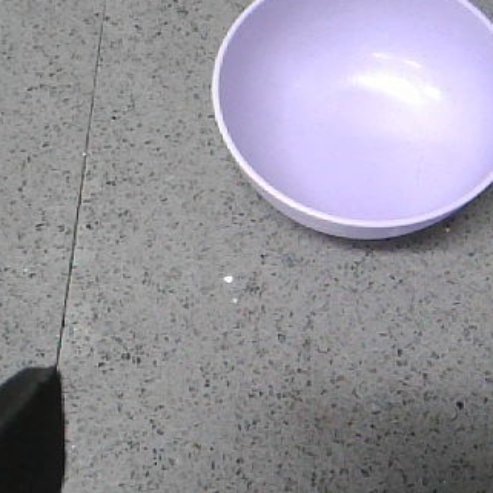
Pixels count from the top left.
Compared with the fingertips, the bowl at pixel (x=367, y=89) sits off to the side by 4.1 cm to the right.
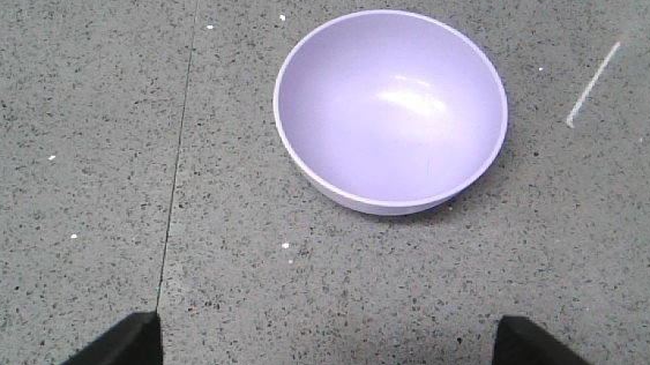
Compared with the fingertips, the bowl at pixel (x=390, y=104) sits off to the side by 4.1 cm to the right.
